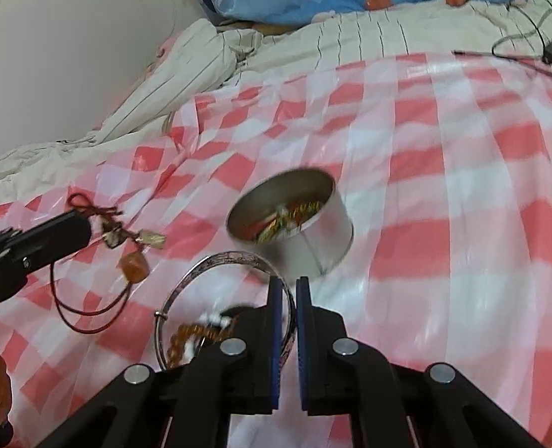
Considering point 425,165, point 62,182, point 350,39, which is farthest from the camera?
point 350,39

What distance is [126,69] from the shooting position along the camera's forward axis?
3.110 ft

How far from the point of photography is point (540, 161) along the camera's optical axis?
18.4cm

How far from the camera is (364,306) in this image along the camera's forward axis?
19.3 cm

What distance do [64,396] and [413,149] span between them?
43.4 centimetres

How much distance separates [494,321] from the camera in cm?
14.0

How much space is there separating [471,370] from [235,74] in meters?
0.885

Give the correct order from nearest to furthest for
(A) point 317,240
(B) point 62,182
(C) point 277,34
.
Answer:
(A) point 317,240, (B) point 62,182, (C) point 277,34

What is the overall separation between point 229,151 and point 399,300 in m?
0.352

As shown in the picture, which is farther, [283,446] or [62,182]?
[62,182]

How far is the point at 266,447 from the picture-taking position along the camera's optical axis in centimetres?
14.7

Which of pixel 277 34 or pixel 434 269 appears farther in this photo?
pixel 277 34

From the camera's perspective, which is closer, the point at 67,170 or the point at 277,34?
the point at 67,170

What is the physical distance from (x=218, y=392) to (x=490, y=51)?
26.13 inches

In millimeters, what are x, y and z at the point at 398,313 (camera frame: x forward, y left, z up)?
(177, -76, -57)

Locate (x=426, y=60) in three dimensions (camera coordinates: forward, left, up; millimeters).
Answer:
(436, -259, 284)

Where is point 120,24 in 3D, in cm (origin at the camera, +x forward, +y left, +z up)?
(89.9, 61.2, 76.1)

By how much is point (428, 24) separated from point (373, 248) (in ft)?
2.145

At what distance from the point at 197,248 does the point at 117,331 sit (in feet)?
0.381

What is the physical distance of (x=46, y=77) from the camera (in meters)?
0.702

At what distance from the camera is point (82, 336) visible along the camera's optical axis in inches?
10.99

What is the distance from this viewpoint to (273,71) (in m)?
0.733

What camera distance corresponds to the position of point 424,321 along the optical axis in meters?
0.164
